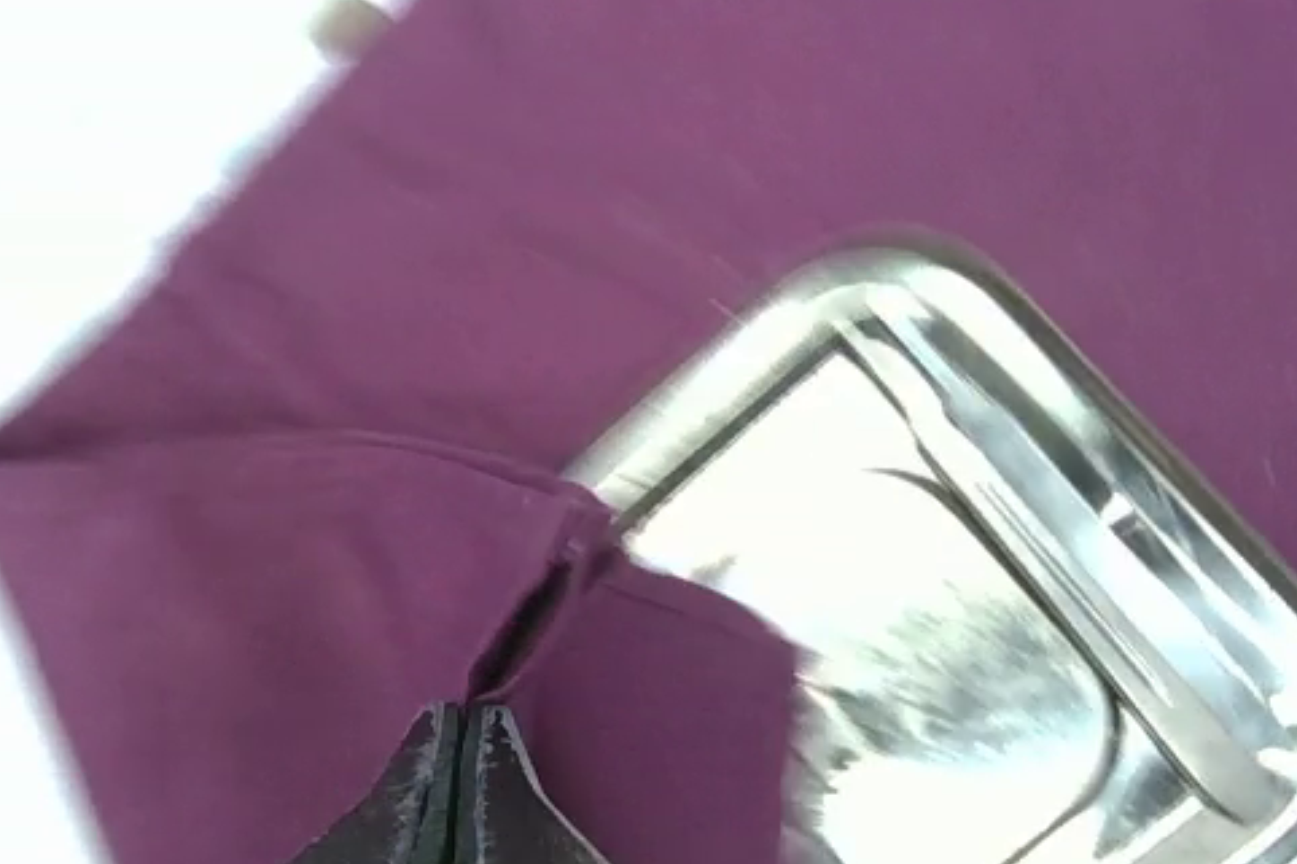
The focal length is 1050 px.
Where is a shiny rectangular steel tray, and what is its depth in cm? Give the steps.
Pixel: (1077, 744)
Edges: (789, 806), (1190, 471)
Size in pixels = √((1190 - 789)² + (806 - 471)²) = 523 px
True size ≈ 11.8 cm
Depth = focal length · true size / size in pixels = 1050 · 11.8 / 523 = 23.7 cm
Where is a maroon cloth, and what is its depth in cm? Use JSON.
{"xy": [652, 98], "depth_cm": 25.8}
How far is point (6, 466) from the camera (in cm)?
28.3
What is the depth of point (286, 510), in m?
0.267
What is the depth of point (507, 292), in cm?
26.0
